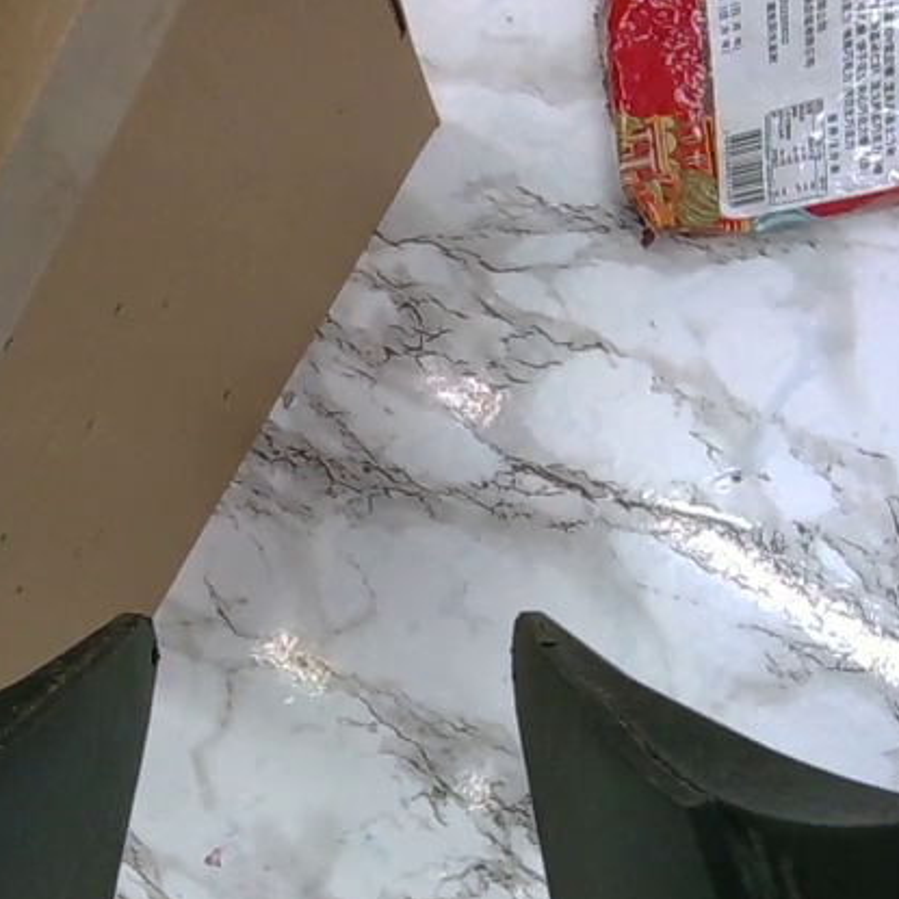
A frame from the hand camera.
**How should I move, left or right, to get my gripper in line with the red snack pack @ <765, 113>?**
right

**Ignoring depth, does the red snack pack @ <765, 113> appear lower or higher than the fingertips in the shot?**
higher

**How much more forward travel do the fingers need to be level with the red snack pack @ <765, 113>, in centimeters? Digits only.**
19.1

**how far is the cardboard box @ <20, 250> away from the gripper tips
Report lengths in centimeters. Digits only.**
9.7

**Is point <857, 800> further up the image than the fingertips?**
no

